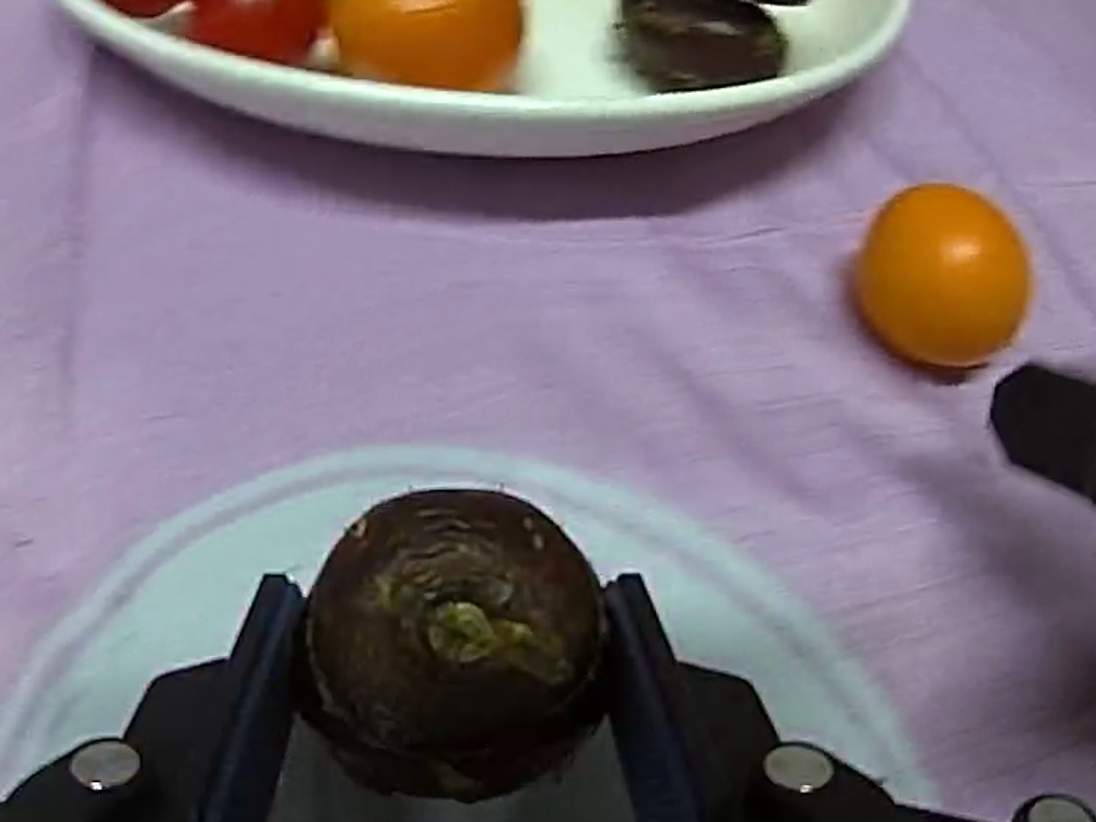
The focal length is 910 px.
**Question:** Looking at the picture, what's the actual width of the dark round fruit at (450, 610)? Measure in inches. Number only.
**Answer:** 1.4

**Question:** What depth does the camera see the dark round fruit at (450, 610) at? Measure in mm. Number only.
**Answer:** 106

